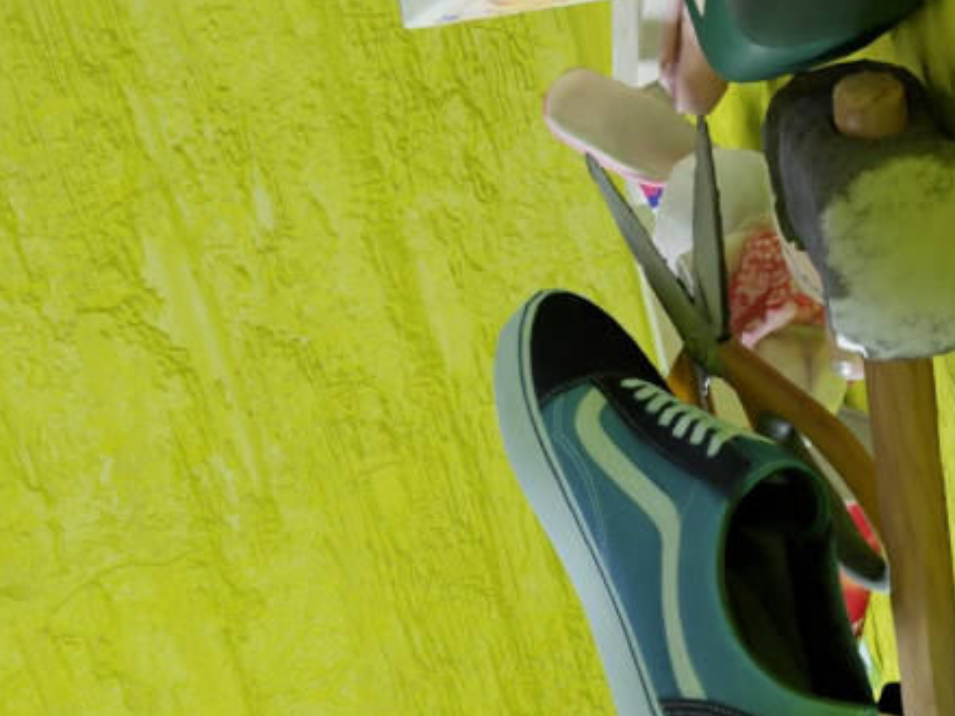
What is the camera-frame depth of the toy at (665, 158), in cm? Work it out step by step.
Edges: (571, 69), (744, 422)
Actual span across the view ≈ 16.4 cm
Span in pixels = sqrt((744 - 571)^2 + (422 - 69)^2) = 393 px
Focal length ≈ 1990 px
Depth = focal length * actual span / span in pixels = 1990 * 16.4 / 393 = 83.0 cm
